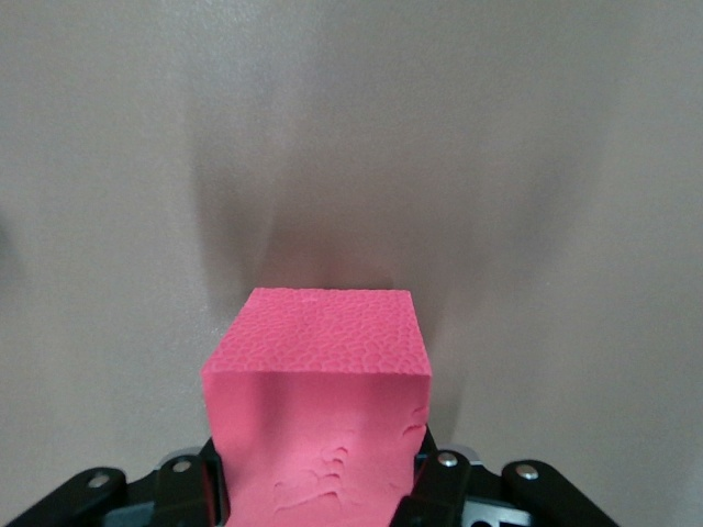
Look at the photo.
[request] what depth is the red block at pixel (319, 385) at
Roughly is fine.
[reply] 11cm
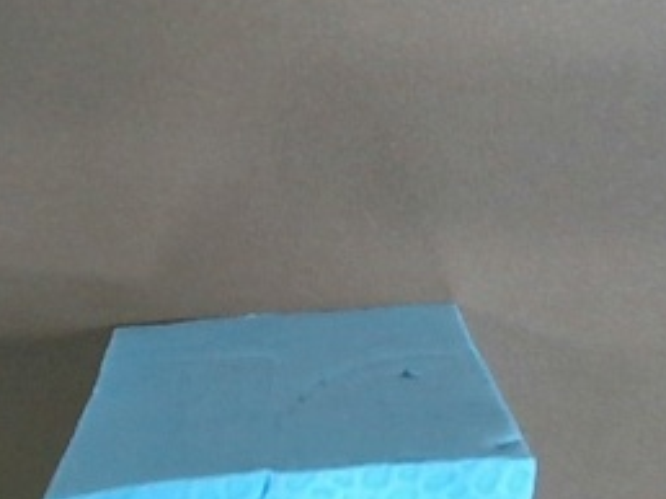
[request] what depth is the surface at (63, 96) at
Roughly is fine.
[reply] 16cm
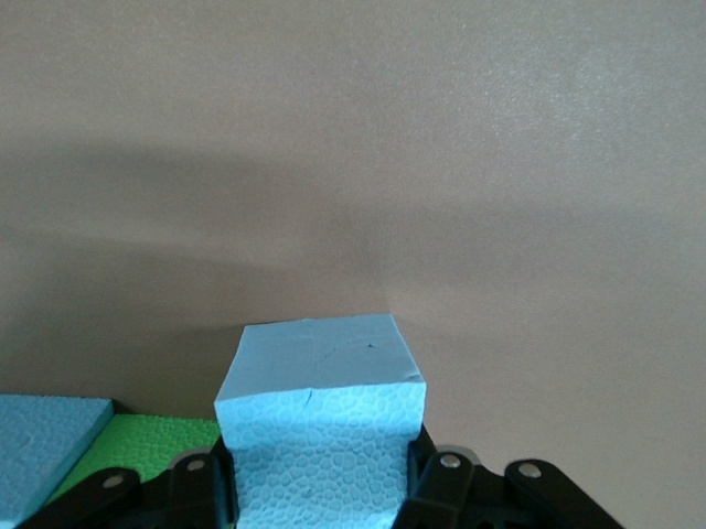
[request] what depth is the green block at pixel (132, 447) at
Roughly is fine.
[reply] 16cm
